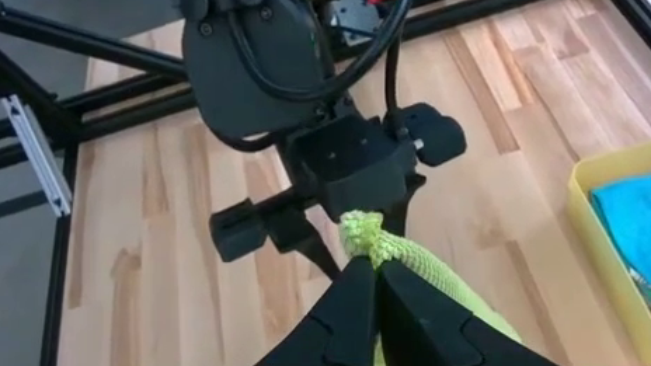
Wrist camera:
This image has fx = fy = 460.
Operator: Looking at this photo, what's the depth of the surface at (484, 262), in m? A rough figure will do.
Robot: 0.43m
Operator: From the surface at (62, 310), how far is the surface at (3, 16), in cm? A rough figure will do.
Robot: 32cm
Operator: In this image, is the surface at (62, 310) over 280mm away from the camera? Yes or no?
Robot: yes
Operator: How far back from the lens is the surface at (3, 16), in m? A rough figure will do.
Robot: 0.48m
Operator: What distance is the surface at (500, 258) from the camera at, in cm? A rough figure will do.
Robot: 43cm
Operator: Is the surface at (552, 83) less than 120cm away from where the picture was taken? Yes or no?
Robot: yes
